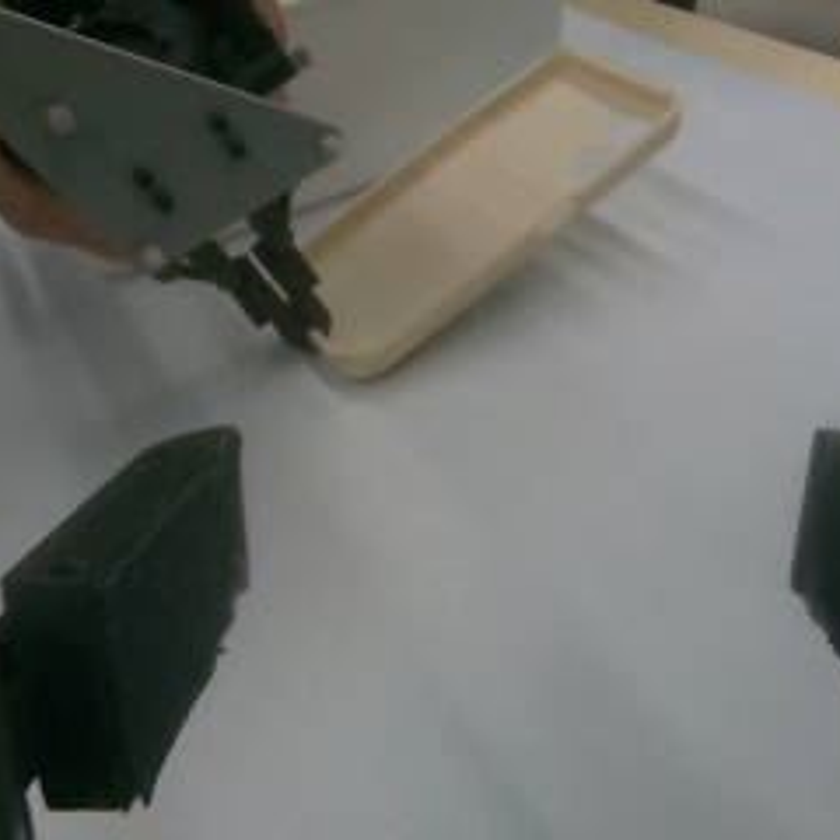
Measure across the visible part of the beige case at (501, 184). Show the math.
Physical span: about 15.7 cm
Endpoints: (334, 313), (639, 78)
Apparent span = sqrt((639 - 334)^2 + (313 - 78)^2) = 385 px
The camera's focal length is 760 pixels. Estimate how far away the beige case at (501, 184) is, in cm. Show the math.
Depth = focal length * physical span / apparent span = 760 * 15.7 / 385 = 31.0 cm
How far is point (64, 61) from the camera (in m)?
0.16
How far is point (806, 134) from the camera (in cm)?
39.0
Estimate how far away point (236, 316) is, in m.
0.32
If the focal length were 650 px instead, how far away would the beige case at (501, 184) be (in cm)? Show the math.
Depth = focal length * physical span / apparent span = 650 * 15.7 / 385 = 26.5 cm
